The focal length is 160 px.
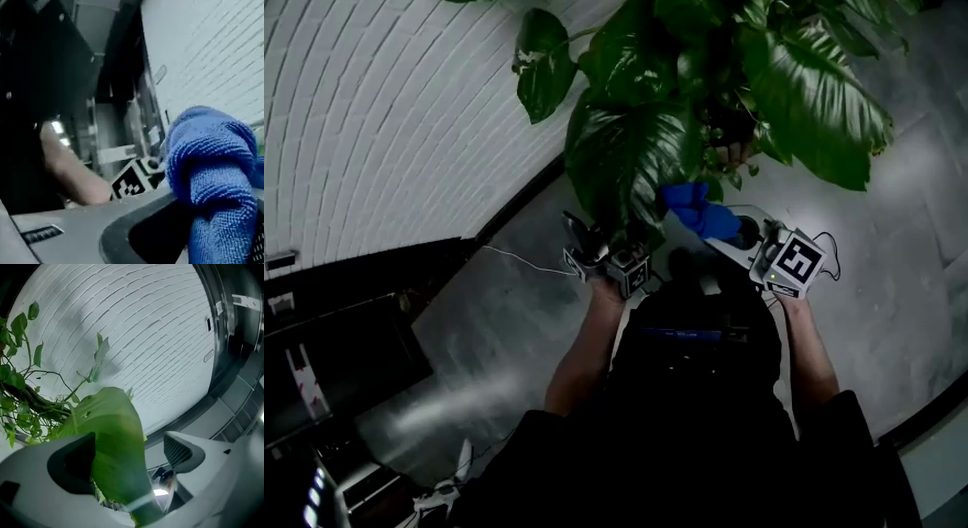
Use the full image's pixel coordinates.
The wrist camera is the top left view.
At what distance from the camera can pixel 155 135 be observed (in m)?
2.32

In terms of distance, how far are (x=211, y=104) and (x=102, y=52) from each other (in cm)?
244.6

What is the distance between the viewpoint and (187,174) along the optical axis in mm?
79

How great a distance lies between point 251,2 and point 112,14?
2.02m

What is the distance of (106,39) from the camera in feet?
8.17

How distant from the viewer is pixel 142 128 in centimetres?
281.3

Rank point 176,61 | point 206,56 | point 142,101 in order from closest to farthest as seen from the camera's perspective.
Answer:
point 206,56, point 176,61, point 142,101

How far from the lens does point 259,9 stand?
473mm

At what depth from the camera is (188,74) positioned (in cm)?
115.6

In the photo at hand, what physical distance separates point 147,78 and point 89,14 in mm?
1282

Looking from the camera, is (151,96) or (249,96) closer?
(249,96)

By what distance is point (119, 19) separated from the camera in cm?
241.3

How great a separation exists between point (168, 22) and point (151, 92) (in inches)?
31.64

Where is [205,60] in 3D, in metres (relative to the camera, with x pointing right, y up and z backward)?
(0.485, 0.513, -0.944)

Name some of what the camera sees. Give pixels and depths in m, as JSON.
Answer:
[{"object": "cloth", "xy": [212, 182], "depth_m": 0.065}]

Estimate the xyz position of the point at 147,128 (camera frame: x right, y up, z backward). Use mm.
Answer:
(247, 55, -2563)

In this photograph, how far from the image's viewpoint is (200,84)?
103.2cm

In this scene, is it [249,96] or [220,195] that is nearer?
[220,195]
